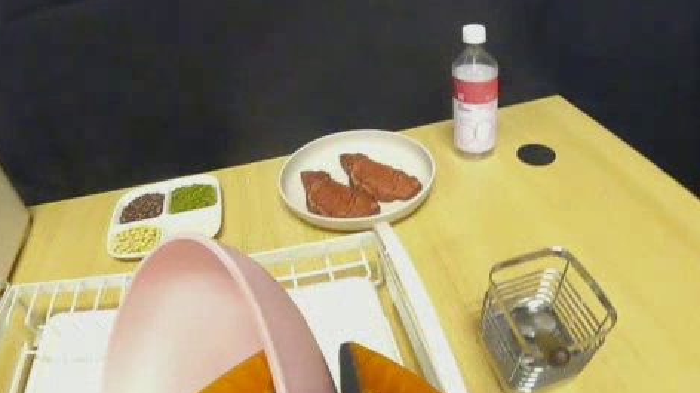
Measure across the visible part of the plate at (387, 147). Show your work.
Physical size: about 19.6 cm
Edges: (279, 180), (433, 180)
Size in the image = 433 - 279 = 154 px
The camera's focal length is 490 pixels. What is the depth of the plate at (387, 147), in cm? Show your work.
Depth = focal length * physical size / size in the image = 490 * 19.6 / 154 = 62.4 cm
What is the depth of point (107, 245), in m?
0.55
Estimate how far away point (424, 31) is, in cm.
70.6
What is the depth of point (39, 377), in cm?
37.1
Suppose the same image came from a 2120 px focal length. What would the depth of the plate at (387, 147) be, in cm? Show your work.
Depth = focal length * physical size / size in the image = 2120 * 19.6 / 154 = 269.8 cm
